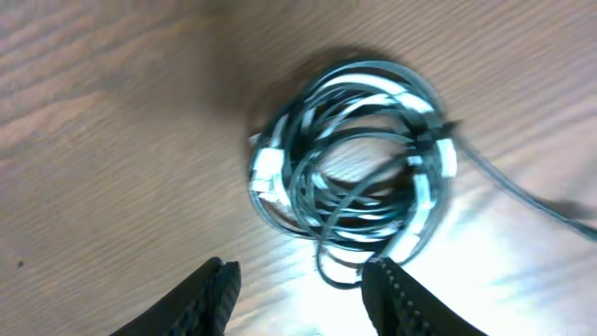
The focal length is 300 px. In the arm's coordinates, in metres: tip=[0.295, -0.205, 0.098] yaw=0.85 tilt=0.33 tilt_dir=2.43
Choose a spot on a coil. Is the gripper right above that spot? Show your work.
Coil: at (350, 168)
Spot straight below the gripper: (299, 202)
Gap right in the picture ≈ 0.033 m
Gap up in the picture ≈ 0.021 m
Picture right, in the arm's axes = (cos(yaw), sin(yaw)) = (cos(0.85), sin(0.85)) = (0.660, 0.751)
Picture up, in the arm's axes = (-sin(yaw), cos(yaw)) = (-0.751, 0.660)
Move = gap right · picture right + gap up · picture up = 0.033 · (0.660, 0.751) + 0.021 · (-0.751, 0.660) = (0.006, 0.039) m
New position = tip + move = (0.295, -0.205) + (0.006, 0.039) = (0.301, -0.166) m
Length of the move = √(0.006² + 0.039²) = 0.039 m
Lined up (within 0.02 m)? 0.039 ≥ 0.02, so no
